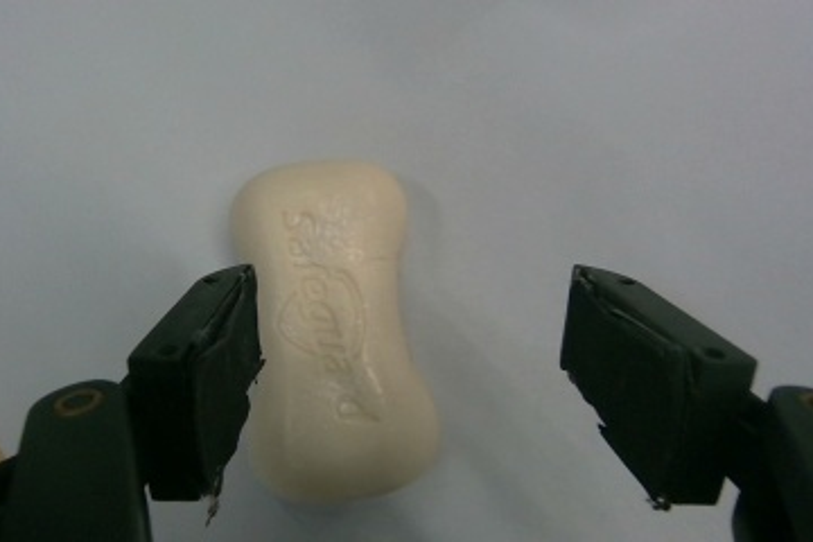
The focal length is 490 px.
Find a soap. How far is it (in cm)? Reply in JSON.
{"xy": [339, 328], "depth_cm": 12.3}
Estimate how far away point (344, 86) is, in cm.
17.0
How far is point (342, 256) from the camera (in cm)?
12.7
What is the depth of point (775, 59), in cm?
17.5
